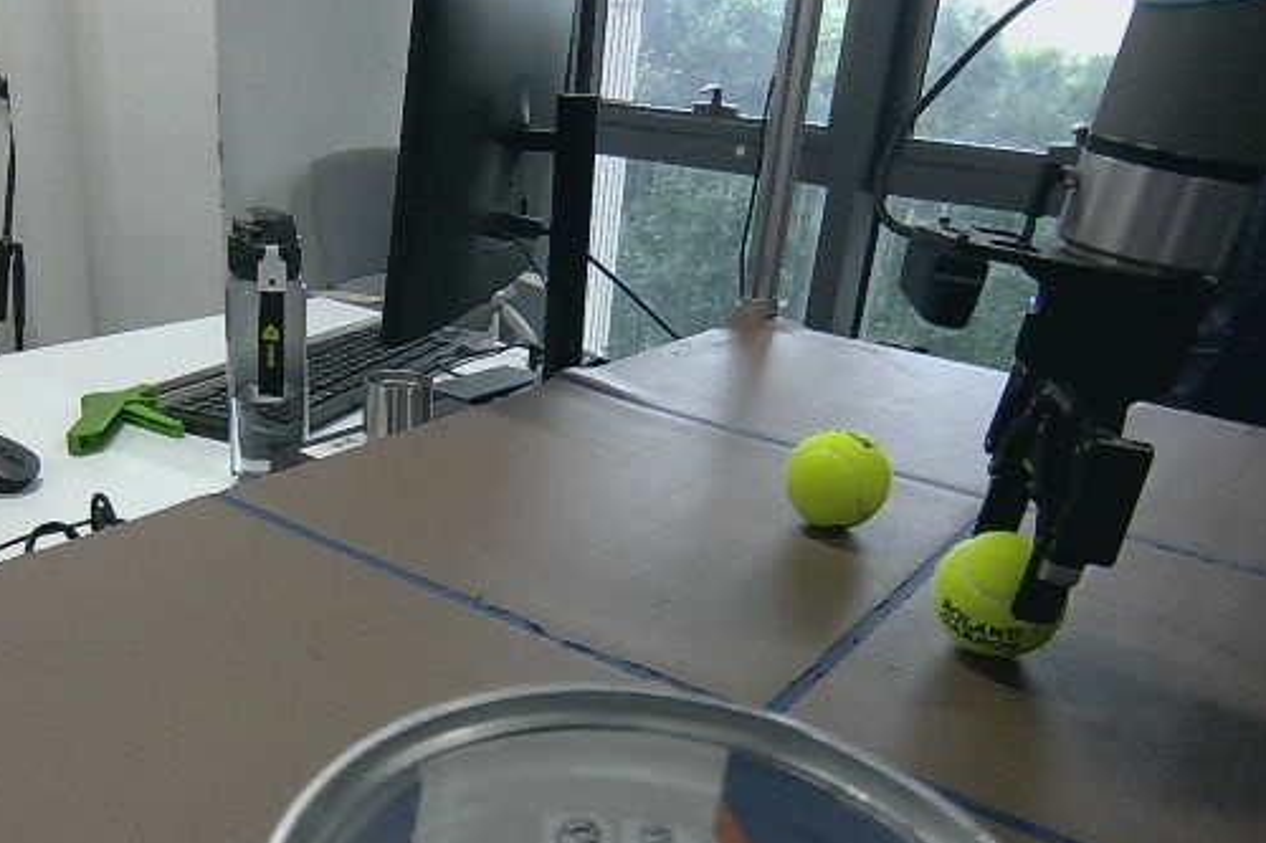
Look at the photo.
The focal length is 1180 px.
* **the yellow felt Wilson-marked tennis ball at x=839, y=477 z-depth:** 76 cm.
* **width of the yellow felt Wilson-marked tennis ball at x=839, y=477:** 7 cm.
